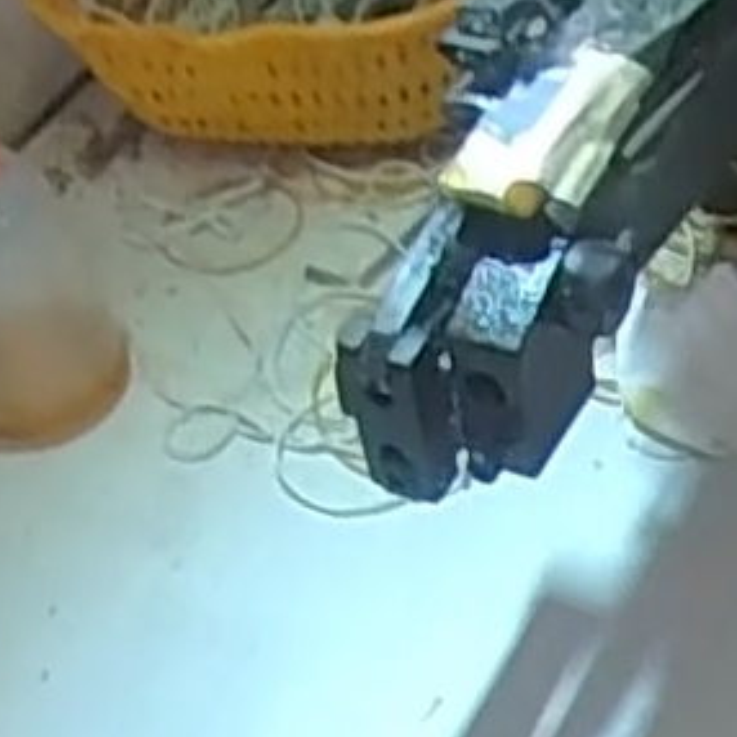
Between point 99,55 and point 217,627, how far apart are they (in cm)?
23.7

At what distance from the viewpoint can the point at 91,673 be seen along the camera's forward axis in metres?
0.51

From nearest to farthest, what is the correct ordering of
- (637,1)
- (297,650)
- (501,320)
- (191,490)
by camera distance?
(501,320) < (637,1) < (297,650) < (191,490)

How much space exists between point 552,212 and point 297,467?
211 millimetres

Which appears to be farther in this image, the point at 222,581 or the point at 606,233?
the point at 222,581

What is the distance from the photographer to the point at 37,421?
0.58m

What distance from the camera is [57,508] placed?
1.846ft

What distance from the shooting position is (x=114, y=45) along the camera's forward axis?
0.62m

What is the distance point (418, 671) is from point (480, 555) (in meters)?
0.04

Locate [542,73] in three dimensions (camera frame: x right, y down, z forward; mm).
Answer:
(41, -69, 379)

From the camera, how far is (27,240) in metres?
0.55

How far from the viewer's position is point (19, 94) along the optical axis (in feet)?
2.35

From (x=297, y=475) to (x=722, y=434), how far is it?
0.14m

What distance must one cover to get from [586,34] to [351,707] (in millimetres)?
217

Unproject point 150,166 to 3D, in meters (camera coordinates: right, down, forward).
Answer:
(-0.088, -0.082, 0.675)

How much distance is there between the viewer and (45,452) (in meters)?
0.58

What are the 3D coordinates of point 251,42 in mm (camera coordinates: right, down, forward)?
(-42, -118, 598)

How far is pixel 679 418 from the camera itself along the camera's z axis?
536 millimetres

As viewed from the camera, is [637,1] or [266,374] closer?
[637,1]

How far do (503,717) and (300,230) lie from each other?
239 mm

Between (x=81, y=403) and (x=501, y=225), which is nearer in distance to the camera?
(x=501, y=225)

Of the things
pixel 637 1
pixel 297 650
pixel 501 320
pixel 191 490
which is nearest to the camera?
pixel 501 320

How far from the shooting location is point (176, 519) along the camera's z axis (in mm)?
547
